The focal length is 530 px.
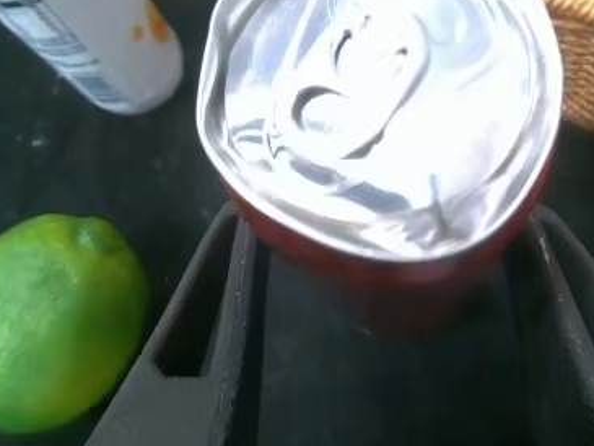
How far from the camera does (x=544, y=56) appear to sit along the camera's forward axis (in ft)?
0.30

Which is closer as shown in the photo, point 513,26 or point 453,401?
point 513,26

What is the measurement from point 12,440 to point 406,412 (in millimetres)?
160

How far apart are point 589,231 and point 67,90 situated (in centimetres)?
24.4

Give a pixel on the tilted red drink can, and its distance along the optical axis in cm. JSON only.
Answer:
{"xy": [379, 118], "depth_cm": 9.2}

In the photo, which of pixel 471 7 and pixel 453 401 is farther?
pixel 453 401

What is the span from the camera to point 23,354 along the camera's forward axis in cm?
17.1

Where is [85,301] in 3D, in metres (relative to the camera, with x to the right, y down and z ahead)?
(-0.068, 0.026, 0.178)

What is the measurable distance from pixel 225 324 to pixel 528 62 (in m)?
0.07

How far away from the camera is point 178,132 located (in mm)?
246

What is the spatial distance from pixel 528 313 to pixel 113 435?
0.09 metres

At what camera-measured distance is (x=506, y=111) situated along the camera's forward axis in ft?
0.29

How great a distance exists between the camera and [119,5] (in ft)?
0.68

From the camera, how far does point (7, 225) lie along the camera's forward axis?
10.01 inches

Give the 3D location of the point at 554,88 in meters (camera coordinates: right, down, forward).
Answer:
(0.045, -0.024, 0.090)

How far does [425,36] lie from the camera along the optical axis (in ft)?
0.31

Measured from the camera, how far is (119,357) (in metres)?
0.19

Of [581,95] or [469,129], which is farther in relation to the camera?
[581,95]
